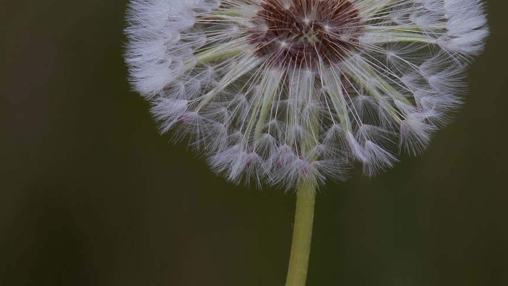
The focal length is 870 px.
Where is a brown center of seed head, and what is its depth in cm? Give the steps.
Location: (305, 30)
Edge pixels: (249, 35), (360, 25)
Apparent size = √((360 − 249)² + (35 − 25)²) = 111 px
Actual size ≈ 1.4 cm
Depth = focal length × actual size ÷ apparent size = 870 × 1.4 ÷ 111 = 11.0 cm
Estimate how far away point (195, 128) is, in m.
0.111
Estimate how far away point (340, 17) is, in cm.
11.0
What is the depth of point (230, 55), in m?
0.113
